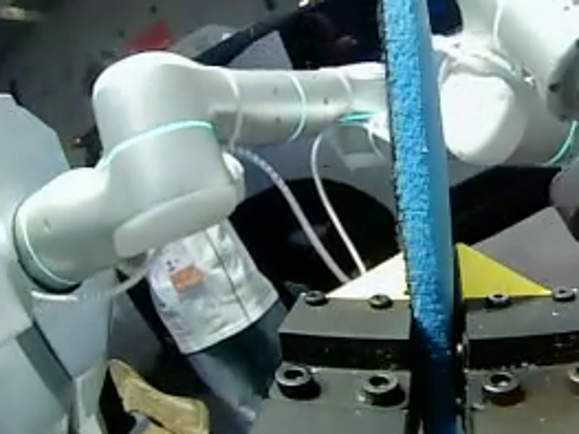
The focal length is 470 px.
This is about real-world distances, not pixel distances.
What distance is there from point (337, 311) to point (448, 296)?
23mm

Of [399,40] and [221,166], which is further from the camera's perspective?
[221,166]

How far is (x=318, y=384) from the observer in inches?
3.38

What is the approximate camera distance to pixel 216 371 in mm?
1493

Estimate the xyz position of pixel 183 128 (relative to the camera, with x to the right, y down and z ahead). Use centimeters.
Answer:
(-10.8, -8.2, 46.0)

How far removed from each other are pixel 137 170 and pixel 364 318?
15.77 inches

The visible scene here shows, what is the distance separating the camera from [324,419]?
78 millimetres

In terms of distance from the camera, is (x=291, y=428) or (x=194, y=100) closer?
(x=291, y=428)

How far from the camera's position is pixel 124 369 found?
2.120 metres

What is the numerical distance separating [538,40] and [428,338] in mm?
238

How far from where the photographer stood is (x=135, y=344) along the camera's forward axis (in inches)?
146.93

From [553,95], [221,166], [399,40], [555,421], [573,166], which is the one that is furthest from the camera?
[221,166]

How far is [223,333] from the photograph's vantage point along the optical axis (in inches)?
57.75

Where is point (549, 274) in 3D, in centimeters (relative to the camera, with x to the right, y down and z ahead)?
(43.1, 12.0, 71.7)

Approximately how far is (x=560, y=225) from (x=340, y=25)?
221.7 centimetres

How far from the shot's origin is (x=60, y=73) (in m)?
6.315

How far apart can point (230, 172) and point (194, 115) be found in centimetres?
6.9

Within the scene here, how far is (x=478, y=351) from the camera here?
82 millimetres

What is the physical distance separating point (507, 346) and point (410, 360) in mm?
19

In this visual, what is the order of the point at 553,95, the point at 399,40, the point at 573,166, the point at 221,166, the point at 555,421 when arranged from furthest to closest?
the point at 221,166
the point at 553,95
the point at 573,166
the point at 399,40
the point at 555,421

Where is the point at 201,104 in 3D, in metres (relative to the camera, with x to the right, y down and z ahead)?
(-0.096, -0.112, 0.483)

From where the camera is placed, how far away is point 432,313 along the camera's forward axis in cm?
9.1
